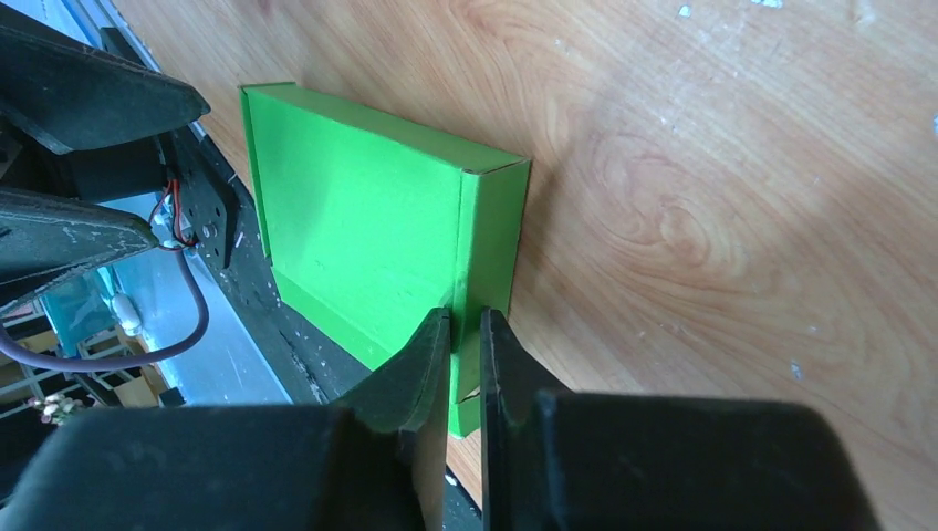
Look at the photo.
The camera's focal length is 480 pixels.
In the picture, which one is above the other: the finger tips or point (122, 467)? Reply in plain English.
The finger tips appear above point (122, 467) in the picture.
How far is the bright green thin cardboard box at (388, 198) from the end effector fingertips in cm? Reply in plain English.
4.1 cm from the fingertips.
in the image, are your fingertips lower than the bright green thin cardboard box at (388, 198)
Yes.
